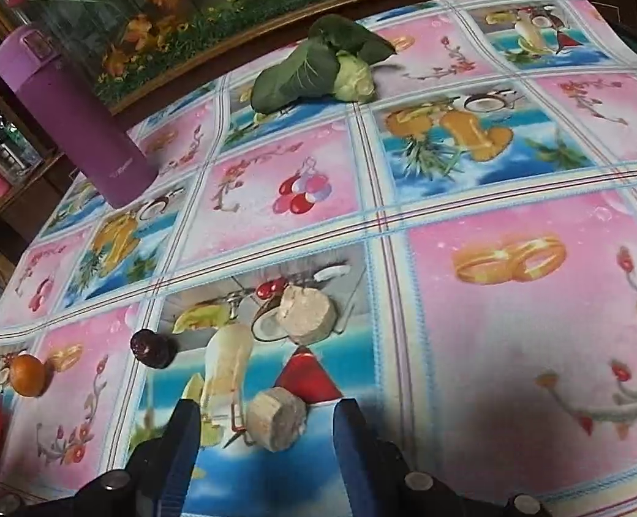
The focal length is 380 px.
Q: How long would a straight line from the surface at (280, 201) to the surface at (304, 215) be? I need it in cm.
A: 2.7 cm.
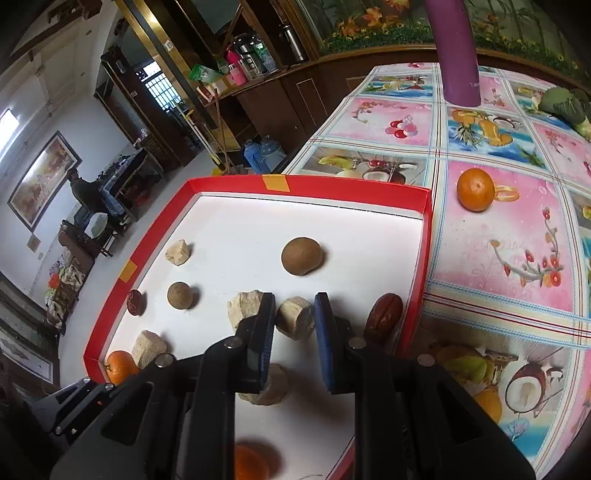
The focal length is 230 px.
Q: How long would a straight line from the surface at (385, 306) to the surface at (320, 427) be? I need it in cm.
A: 7.4 cm.
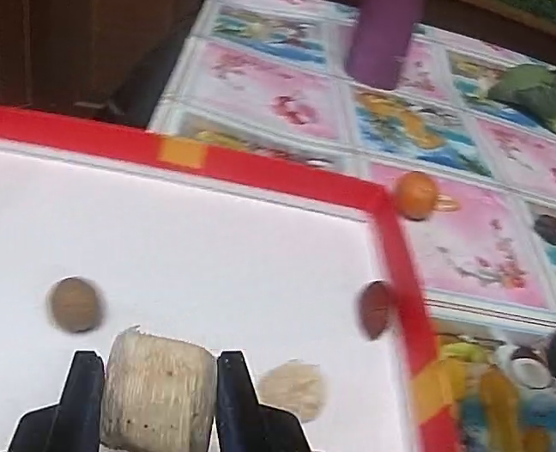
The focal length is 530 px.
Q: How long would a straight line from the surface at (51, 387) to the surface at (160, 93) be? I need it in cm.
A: 26.8 cm.
